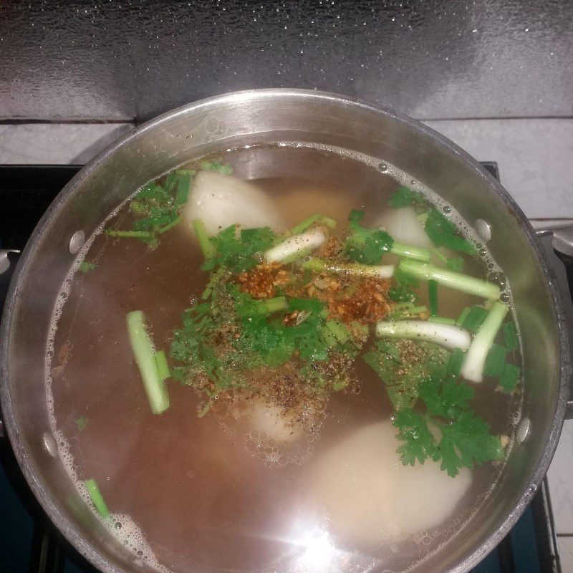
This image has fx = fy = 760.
Compute the norm of the vector from the peeled radish piece seen at (381, 490) to the cilantro sprig seen at (447, 429). [centimeters] Just the number.
Answer:
3.5
What is the distance between the camera and the surface at (205, 437), in centimeters? Just the number.
Answer:
30.4
How far back from the lens is the cilantro sprig seen at (447, 429), in centimeters? Just the number.
Answer:
30.0
Distance of the peeled radish piece seen at (381, 490) from the lens, in centimeters? Just the number.
Answer:
29.9
